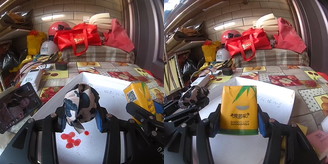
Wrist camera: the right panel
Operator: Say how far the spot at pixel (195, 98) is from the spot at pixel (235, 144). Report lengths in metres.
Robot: 0.12
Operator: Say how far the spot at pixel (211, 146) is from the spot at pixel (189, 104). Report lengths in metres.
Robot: 0.10
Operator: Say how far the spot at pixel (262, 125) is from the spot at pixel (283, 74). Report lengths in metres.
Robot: 0.42
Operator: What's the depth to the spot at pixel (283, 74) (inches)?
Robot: 17
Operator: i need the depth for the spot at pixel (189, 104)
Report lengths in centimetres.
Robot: 12
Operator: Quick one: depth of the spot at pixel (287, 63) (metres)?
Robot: 0.60
